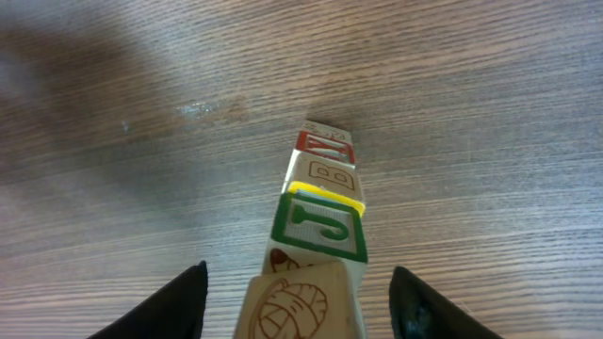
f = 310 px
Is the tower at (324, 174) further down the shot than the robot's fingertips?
no
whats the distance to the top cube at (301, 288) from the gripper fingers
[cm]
2.7 cm
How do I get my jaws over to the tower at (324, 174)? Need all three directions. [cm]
right: 1.0 cm, up: 1.8 cm, forward: 3.9 cm
